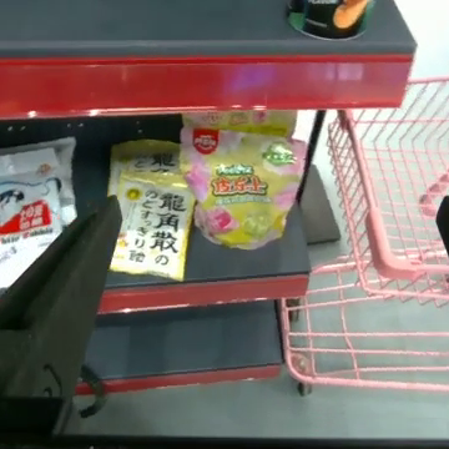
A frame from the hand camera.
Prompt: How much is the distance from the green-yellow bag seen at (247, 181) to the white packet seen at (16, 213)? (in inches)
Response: roughly 14.5 inches

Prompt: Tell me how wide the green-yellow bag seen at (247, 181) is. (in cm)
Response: roughly 15.8 centimetres

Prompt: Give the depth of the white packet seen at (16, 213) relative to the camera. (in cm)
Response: roughly 63.8 centimetres

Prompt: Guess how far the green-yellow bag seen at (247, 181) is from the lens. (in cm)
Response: roughly 57.6 centimetres

